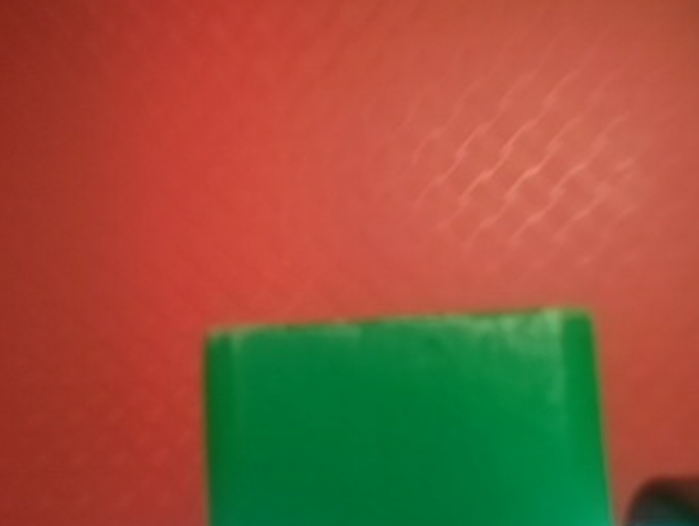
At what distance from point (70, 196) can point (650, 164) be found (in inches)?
6.68

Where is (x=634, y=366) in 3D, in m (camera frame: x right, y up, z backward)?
(0.080, -0.029, -0.196)

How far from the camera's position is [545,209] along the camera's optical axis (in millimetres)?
201

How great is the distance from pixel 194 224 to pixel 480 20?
4.01 inches

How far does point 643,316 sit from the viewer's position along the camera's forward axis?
196 mm

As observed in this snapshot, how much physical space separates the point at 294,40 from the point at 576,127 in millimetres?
85

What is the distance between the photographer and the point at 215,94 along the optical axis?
215mm

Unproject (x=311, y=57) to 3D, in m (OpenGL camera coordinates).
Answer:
(-0.011, 0.060, -0.212)

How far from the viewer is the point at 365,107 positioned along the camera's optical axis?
0.21m

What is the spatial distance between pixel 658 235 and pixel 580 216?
2.3 cm

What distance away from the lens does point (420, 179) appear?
20.7 cm

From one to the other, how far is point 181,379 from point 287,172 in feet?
0.22

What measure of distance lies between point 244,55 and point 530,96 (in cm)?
8.4

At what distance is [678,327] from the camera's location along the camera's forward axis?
194 mm

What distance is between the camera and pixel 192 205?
0.706 ft

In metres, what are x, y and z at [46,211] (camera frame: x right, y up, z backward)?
(-0.091, 0.015, -0.221)

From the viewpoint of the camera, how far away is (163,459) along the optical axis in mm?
213

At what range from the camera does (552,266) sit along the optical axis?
0.20 metres
